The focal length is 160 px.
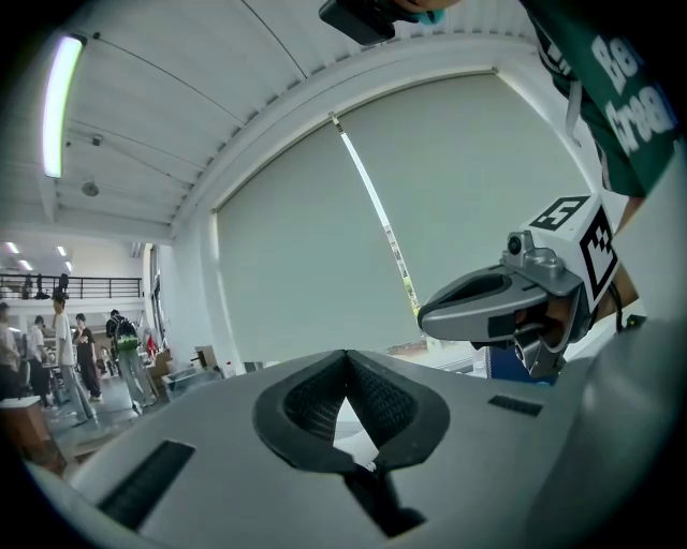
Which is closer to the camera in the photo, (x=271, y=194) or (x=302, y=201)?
(x=302, y=201)

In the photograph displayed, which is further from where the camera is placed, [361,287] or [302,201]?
[302,201]

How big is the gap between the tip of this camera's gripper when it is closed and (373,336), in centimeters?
100.3

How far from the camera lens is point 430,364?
3.516 ft

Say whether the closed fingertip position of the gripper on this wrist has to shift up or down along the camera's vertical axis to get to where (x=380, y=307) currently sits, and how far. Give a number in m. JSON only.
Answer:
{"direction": "down", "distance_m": 0.187}

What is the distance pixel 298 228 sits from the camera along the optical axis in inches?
50.72

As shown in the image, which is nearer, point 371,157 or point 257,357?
point 371,157

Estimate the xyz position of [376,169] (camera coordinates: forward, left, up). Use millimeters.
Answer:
(1065, -220, 734)

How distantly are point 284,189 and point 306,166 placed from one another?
0.289 meters

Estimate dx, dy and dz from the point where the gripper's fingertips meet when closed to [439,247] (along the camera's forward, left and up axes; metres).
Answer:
(0.786, -0.557, 0.192)

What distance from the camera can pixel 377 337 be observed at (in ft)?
3.311

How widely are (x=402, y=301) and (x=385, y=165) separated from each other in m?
0.962

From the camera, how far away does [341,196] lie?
115.7 cm

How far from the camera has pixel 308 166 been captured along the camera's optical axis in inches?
50.95

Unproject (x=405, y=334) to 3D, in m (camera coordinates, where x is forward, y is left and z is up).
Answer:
(0.945, -0.371, -0.404)

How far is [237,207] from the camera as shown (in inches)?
65.35

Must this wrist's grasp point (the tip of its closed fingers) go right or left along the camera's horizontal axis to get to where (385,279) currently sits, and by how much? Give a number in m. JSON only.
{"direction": "right", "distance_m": 0.246}

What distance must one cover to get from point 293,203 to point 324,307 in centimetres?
92.9

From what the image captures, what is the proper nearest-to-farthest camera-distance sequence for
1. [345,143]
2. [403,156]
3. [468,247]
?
[468,247] < [403,156] < [345,143]

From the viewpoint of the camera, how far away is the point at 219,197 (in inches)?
66.99

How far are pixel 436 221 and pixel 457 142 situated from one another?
2.208ft

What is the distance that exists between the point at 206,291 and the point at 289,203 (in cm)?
139.0

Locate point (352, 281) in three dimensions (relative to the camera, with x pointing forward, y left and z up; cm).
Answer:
(109.5, -4.5, -7.9)

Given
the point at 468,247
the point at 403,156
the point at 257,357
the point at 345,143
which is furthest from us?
the point at 257,357

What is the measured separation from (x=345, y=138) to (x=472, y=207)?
1.146 meters

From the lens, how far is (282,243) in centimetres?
134.2

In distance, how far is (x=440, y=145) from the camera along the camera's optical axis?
0.892 m
